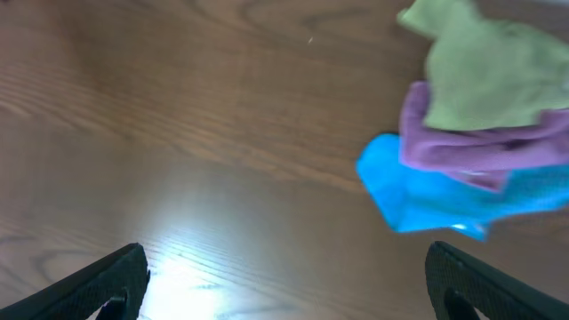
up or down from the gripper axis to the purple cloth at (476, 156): down
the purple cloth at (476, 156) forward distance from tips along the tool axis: 0.269m
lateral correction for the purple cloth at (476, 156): right
